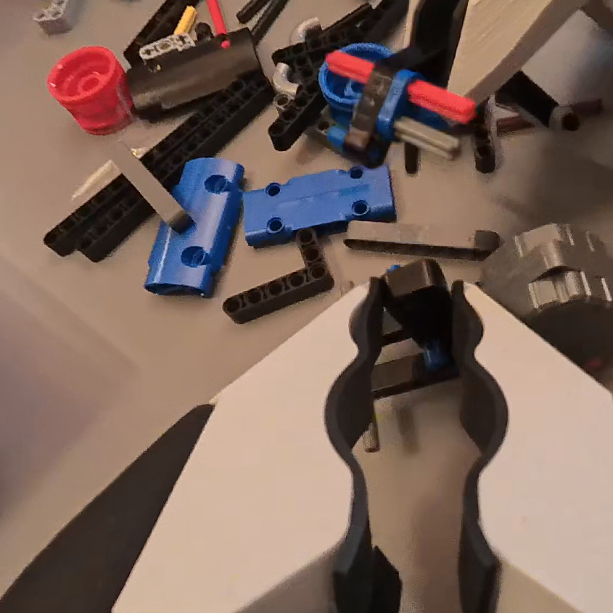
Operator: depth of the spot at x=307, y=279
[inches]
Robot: 8.2
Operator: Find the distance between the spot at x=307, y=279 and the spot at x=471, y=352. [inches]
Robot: 4.4
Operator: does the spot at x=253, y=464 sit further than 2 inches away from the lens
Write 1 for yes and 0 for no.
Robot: 1
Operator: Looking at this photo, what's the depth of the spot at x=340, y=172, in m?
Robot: 0.226
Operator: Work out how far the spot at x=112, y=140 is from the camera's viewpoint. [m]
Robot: 0.282
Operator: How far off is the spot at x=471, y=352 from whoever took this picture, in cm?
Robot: 10.2
